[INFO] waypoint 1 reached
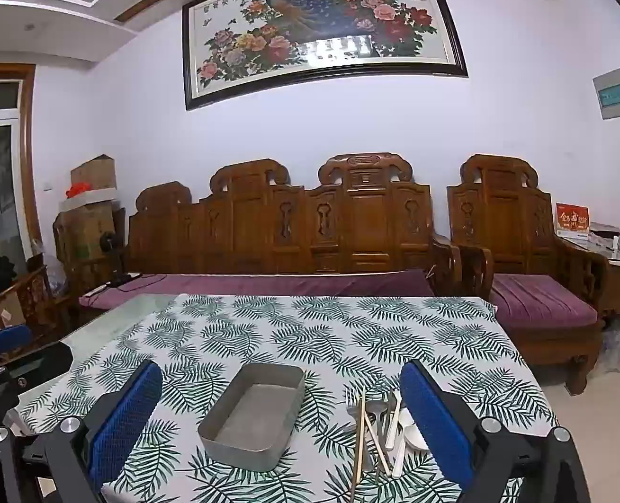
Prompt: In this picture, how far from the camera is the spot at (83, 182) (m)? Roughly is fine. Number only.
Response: 1.8

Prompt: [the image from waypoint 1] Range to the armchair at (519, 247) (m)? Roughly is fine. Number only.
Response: 1.3

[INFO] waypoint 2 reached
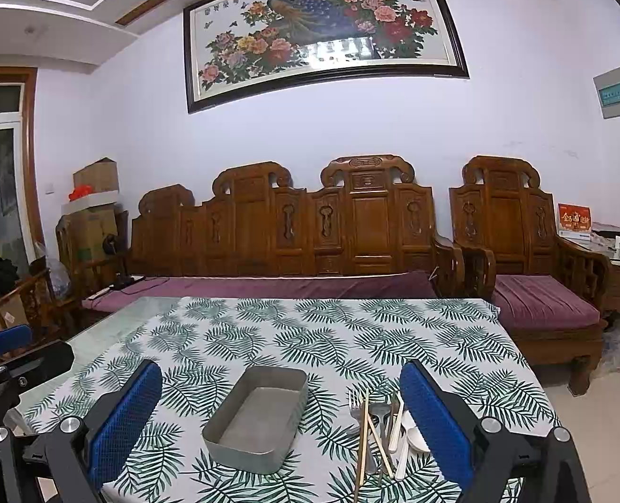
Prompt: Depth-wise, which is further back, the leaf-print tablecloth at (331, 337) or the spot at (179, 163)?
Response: spot at (179, 163)

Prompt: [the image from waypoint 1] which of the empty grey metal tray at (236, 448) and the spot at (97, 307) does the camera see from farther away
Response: spot at (97, 307)

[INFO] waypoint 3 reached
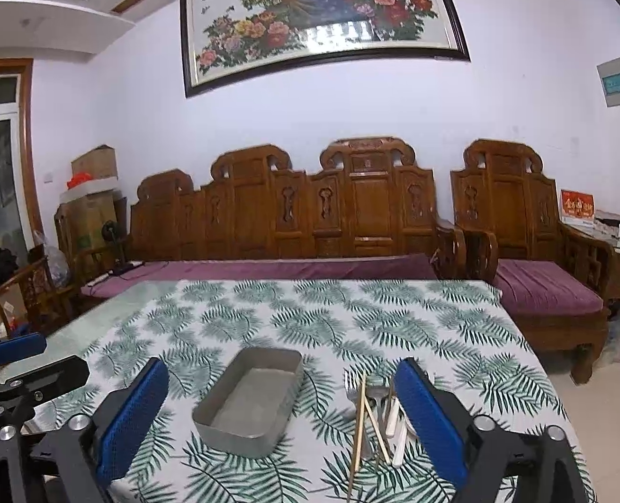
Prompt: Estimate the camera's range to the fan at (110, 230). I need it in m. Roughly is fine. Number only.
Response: 1.7

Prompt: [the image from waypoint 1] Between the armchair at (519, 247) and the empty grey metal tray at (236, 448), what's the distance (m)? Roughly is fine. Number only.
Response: 1.7

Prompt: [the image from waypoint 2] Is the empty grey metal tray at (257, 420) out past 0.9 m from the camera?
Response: no

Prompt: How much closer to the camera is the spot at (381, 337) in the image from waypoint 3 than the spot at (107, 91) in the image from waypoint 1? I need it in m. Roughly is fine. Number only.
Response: 1.2

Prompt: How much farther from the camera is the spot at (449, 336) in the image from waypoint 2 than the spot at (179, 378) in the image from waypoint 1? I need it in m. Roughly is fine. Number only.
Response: 0.1

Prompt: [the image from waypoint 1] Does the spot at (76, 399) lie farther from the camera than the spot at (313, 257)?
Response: no

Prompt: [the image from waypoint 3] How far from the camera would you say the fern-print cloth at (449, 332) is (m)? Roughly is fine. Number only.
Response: 0.6

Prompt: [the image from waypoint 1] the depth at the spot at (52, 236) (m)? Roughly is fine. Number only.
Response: 1.7

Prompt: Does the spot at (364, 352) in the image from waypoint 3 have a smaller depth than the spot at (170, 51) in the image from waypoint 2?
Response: yes

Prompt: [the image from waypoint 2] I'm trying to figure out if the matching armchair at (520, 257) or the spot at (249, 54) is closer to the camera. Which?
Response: matching armchair at (520, 257)

